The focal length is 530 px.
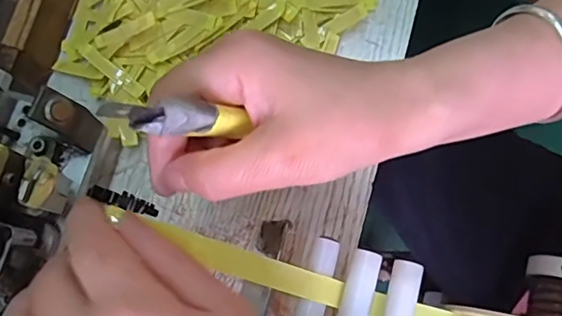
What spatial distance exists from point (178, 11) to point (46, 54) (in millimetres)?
88

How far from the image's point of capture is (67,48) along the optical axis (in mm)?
349

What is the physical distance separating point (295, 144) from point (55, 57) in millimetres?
218

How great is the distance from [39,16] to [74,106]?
0.298 feet

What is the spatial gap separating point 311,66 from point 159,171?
0.255ft

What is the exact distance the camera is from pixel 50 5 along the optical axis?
331mm

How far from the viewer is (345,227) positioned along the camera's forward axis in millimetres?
312

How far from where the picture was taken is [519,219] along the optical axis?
51.1 cm

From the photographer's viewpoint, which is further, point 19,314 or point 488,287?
point 488,287

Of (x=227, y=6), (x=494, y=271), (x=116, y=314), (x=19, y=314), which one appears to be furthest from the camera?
(x=494, y=271)

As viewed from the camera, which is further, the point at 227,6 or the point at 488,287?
the point at 488,287

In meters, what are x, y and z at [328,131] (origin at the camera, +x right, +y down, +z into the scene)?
(0.018, -0.010, 0.200)

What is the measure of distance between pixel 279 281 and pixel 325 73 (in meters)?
0.099

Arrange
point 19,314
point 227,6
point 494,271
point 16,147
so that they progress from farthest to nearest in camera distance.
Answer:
point 494,271 > point 227,6 > point 16,147 > point 19,314

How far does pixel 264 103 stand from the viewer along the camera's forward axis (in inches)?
8.11

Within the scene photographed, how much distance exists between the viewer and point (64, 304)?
189mm

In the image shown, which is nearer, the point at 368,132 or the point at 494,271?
the point at 368,132

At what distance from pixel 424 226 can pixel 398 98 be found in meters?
0.350

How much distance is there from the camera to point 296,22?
13.05 inches

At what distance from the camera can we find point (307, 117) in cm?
20.0

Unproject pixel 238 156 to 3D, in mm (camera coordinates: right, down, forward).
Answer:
(-16, -1, 202)

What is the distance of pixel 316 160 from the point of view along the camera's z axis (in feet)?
0.660

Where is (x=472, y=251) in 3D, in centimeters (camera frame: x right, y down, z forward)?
(18.8, 9.2, 52.2)
